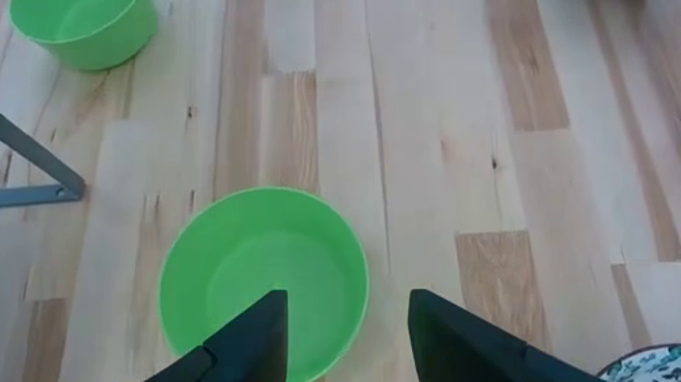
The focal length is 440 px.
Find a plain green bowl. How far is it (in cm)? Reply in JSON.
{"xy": [79, 15], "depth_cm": 40.2}
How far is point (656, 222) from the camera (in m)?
0.272
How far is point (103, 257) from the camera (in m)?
0.313
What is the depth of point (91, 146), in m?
0.350
